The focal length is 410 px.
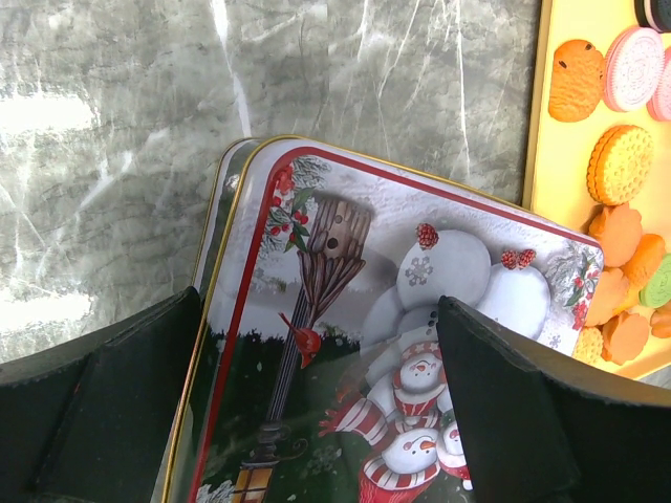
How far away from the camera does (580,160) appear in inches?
9.55

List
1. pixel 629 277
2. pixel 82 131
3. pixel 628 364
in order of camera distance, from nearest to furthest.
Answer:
pixel 82 131, pixel 629 277, pixel 628 364

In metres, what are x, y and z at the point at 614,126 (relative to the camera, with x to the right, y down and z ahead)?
(0.171, -0.078, 0.246)

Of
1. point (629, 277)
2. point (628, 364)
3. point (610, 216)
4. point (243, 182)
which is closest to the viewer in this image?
point (243, 182)

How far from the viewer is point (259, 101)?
163 mm

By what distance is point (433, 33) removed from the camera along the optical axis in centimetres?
18.4

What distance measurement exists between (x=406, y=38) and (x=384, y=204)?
97mm

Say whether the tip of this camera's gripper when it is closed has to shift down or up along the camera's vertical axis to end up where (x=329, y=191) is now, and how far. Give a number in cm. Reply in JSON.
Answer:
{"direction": "up", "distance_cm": 3.6}

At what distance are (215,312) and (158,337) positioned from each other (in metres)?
0.017

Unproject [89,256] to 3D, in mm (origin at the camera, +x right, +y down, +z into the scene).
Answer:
(-93, 1, 154)

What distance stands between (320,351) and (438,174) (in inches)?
4.71

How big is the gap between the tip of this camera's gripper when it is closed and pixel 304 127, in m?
0.075

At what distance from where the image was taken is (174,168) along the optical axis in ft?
0.516

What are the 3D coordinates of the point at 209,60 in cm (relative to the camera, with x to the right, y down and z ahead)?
(-4.6, -7.2, 15.1)

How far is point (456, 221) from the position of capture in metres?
0.142

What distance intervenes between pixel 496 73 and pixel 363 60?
0.075 metres

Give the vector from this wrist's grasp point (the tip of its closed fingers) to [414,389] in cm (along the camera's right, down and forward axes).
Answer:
(3.6, 3.3, 0.4)

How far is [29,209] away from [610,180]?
29.0cm

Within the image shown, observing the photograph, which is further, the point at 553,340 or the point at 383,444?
the point at 553,340

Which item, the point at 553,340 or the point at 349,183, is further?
the point at 553,340

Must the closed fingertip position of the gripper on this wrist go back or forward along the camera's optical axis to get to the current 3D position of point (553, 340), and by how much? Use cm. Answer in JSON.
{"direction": "forward", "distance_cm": 3.2}

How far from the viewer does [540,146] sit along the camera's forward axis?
0.710ft

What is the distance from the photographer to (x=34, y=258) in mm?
147

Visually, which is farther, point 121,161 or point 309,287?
point 121,161

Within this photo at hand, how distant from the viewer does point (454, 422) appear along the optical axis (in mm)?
167

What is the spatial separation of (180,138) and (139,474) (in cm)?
11.3

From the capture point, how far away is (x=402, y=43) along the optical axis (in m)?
0.179
